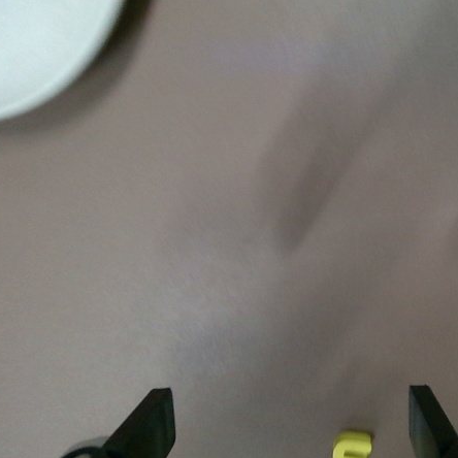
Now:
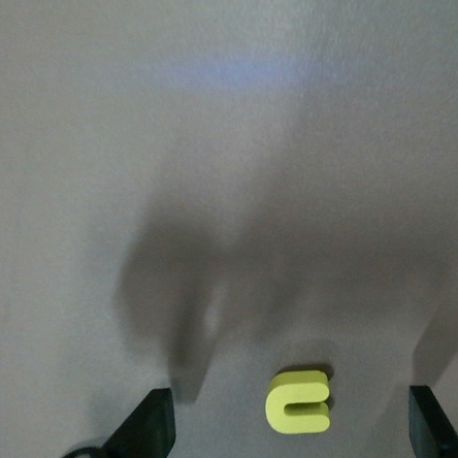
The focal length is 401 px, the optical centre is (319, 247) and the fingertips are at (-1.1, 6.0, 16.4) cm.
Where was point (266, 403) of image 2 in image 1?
[333, 450]
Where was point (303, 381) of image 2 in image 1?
[356, 438]
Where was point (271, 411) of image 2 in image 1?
[336, 455]
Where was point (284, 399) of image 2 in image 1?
[344, 448]
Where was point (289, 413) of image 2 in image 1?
[346, 457]
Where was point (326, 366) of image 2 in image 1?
[371, 431]
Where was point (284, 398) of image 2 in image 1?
[344, 448]
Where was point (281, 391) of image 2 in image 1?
[342, 443]
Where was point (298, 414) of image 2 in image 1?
out of view
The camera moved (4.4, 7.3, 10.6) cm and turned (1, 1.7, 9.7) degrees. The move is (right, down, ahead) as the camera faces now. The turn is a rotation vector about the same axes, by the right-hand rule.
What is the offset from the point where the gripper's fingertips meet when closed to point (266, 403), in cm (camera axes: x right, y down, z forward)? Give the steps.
In image 1: (333, 450)
Lens distortion: small
Corrected for the turn = (333, 450) rotated by (-1, -1.7, -9.7) degrees = (356, 454)
Parallax in x = 356 - 266 = 90 px
Pixels from centre = 356 - 319 = 37 px
Depth = (focal length * move right - pixels from centre * move ahead) / parallax = (401 * 4.4 - 37 * 10.6) / 90 = (1764.4 - 392.2) / 90 = 1372.2 / 90 = 15.2 cm
Right of the camera = (x - centre x) * depth / focal length = (266 - 319) * 15.2 / 401 = -2.0 cm
Down from the camera = (y - centre y) * depth / focal length = (403 - 247) * 15.2 / 401 = 5.9 cm
From the fingertips = (right, down, depth) - fingertips = (-2.0, 5.9, 15.2) - (-1.1, 6.0, 16.4) = (-0.9, -0.1, -1.2) cm
Would the fingertips close on that exact spot? yes
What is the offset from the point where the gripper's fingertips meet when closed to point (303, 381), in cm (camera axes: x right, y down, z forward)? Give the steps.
In image 1: (356, 438)
Lens distortion: small
Corrected for the turn = (356, 438) rotated by (-1, -1.7, -9.7) degrees = (377, 438)
Parallax in x = 377 - 303 = 74 px
Pixels from centre = 377 - 319 = 58 px
Depth = (focal length * move right - pixels from centre * move ahead) / parallax = (401 * 4.4 - 58 * 10.6) / 74 = (1764.4 - 614.8) / 74 = 1149.6 / 74 = 15.5 cm
Right of the camera = (x - centre x) * depth / focal length = (303 - 319) * 15.5 / 401 = -0.6 cm
Down from the camera = (y - centre y) * depth / focal length = (381 - 247) * 15.5 / 401 = 5.2 cm
From the fingertips = (right, down, depth) - fingertips = (-0.6, 5.2, 15.5) - (-1.1, 6.0, 16.4) = (0.5, -0.8, -0.9) cm
Would the fingertips close on that exact spot? yes
